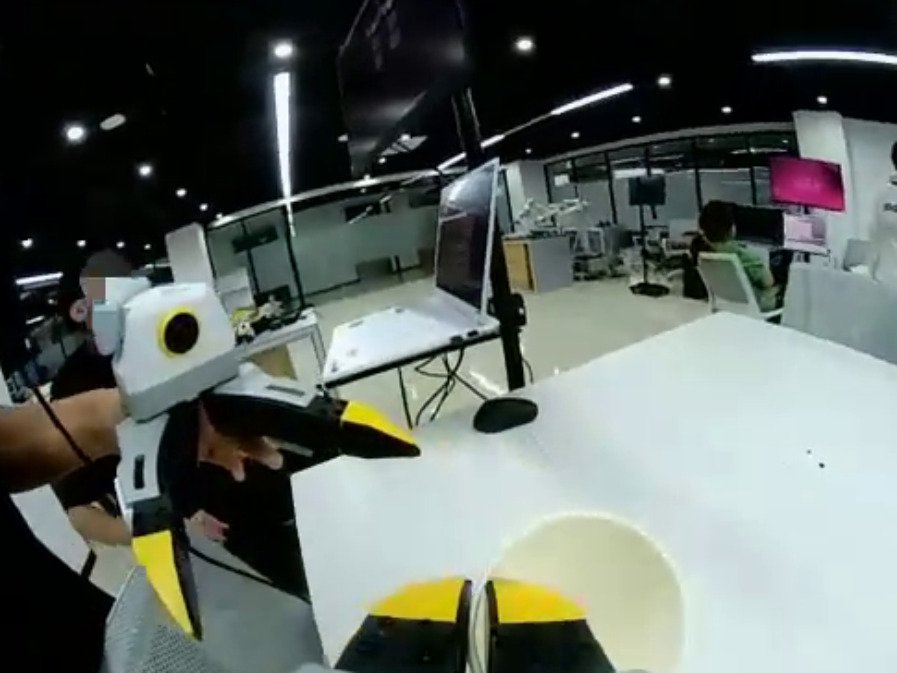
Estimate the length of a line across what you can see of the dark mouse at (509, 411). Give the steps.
Actual size ≈ 10.6 cm
Edges: (471, 422), (536, 404)
Size in the image = √((536 − 471)² + (422 − 404)²) = 67 px
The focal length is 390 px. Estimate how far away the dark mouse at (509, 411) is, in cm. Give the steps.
Distance from the camera = focal length × actual size / size in the image = 390 × 10.6 / 67 = 61.7 cm
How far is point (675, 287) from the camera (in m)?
4.304
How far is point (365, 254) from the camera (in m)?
5.536
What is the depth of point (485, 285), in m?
0.536
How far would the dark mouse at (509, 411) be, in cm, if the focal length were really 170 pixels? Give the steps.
Distance from the camera = focal length × actual size / size in the image = 170 × 10.6 / 67 = 26.9 cm
